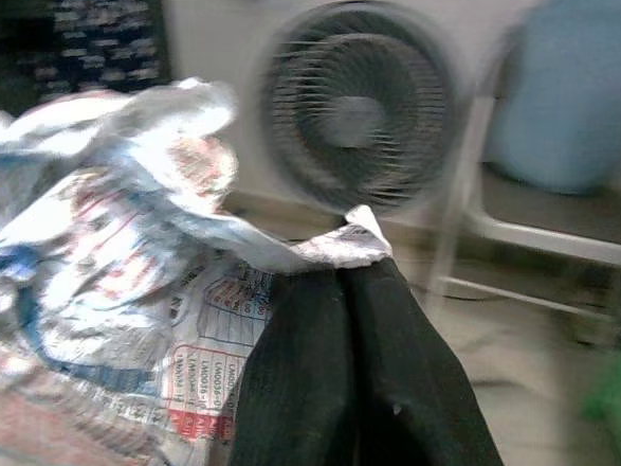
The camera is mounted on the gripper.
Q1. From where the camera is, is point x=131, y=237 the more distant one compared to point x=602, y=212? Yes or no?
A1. No

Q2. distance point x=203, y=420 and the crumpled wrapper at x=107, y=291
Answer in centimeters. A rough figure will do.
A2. 4

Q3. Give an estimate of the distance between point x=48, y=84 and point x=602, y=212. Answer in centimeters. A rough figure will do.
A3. 119

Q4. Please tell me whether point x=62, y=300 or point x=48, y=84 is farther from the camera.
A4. point x=48, y=84

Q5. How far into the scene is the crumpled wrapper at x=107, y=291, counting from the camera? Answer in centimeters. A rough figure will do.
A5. 10

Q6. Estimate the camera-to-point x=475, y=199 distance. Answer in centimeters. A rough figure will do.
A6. 90

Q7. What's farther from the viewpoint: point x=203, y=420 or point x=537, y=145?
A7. point x=537, y=145

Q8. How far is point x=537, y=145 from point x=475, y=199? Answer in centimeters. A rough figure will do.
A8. 21

